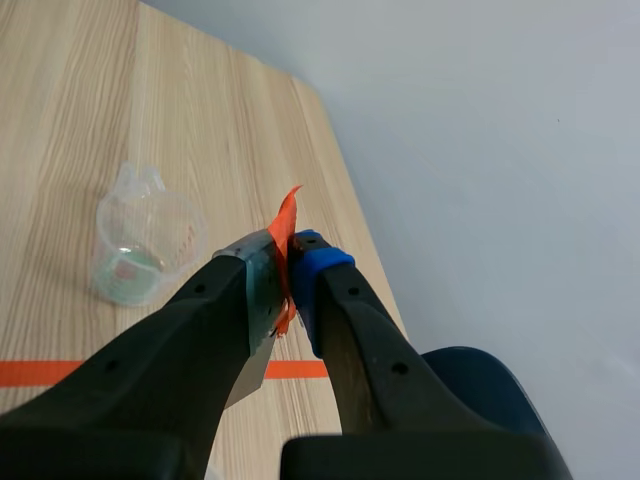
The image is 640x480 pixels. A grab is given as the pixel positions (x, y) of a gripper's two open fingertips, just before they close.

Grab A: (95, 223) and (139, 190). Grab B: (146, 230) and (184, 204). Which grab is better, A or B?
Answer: B

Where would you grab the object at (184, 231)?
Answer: [[87, 292], [132, 253]]

